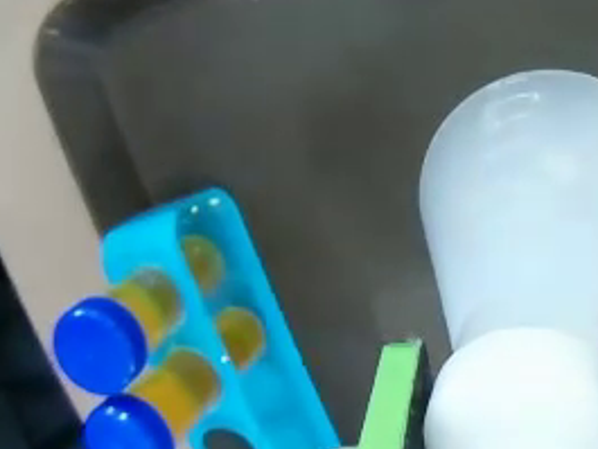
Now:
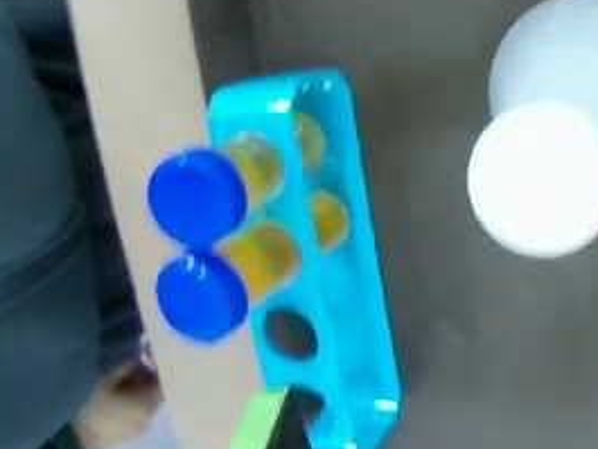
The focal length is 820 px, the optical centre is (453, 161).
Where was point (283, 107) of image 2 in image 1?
[169, 238]
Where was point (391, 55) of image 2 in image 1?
[265, 160]
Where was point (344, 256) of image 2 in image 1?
[267, 365]
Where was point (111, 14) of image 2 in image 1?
[4, 174]
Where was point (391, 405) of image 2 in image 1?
out of view
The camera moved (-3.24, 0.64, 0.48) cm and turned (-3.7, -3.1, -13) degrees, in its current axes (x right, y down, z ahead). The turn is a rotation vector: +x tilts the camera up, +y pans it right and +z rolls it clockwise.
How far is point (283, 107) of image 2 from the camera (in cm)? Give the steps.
Same point in image 1: (169, 238)
Lens distortion: too large to triangulate
Estimated depth ≈ 31.2 cm
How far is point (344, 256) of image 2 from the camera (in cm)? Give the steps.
Same point in image 1: (267, 365)
Lens distortion: too large to triangulate
Estimated depth ≈ 34.9 cm
